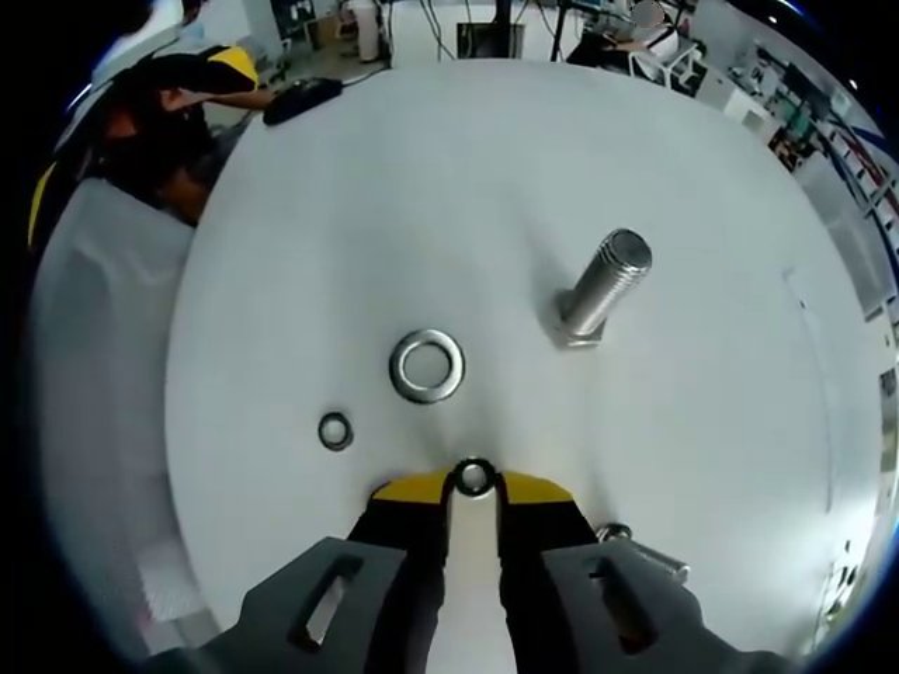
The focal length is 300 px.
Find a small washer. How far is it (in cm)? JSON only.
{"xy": [423, 337], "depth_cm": 14.3}
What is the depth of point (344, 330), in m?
0.145
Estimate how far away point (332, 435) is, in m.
0.128
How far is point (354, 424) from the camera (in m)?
0.130
